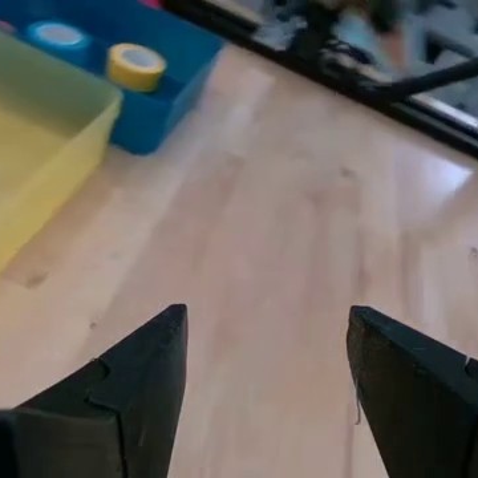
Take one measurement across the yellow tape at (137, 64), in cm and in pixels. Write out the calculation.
Actual size ≈ 5.8 cm
Edge pixels: (109, 58), (160, 76)
Size in the image = √((160 − 109)² + (76 − 58)²) = 54 px
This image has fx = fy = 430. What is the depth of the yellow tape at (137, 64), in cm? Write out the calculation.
Distance = focal length × actual size ÷ size in the image = 430 × 5.8 ÷ 54 = 46.2 cm
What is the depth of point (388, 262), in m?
0.435
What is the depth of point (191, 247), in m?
0.363
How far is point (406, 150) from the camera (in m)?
0.620
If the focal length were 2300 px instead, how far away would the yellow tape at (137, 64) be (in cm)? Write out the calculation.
Distance = focal length × actual size ÷ size in the image = 2300 × 5.8 ÷ 54 = 247.0 cm
